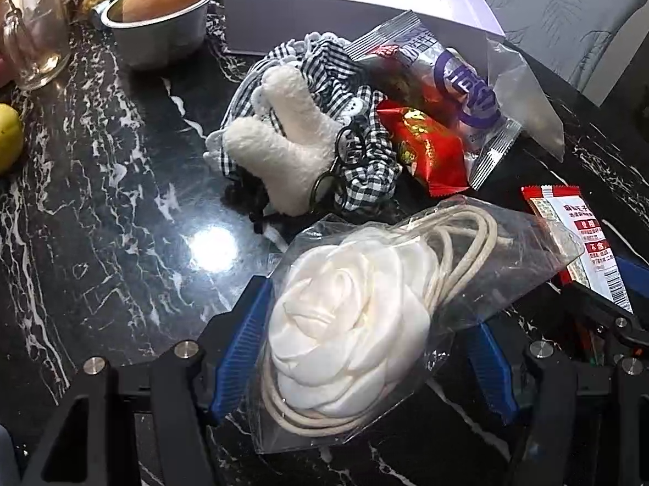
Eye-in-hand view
Suppose I mirror this picture across its vertical axis. Would the metal bowl @ (x=161, y=41) then appear on the right or left?
=> Right
If this picture were projected onto a screen, which side would the metal bowl @ (x=161, y=41) be on for the audience in front: left or right?
=> Left
